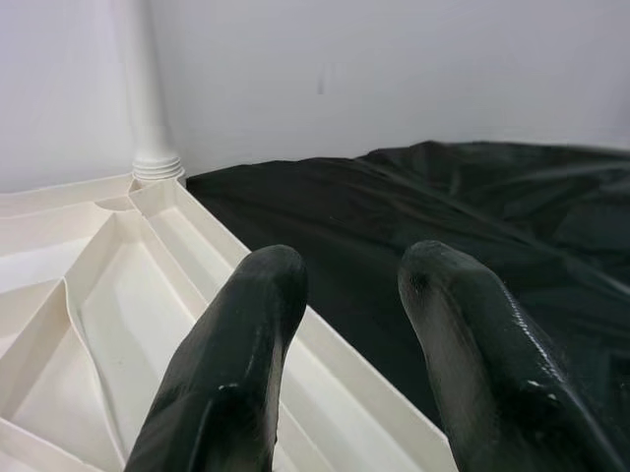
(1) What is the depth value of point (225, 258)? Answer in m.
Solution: Around 0.309 m.
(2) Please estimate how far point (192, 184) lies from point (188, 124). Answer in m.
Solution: I get 0.065 m.
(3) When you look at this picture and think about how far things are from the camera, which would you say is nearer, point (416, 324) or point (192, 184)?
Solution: Pretty sure it's point (416, 324).
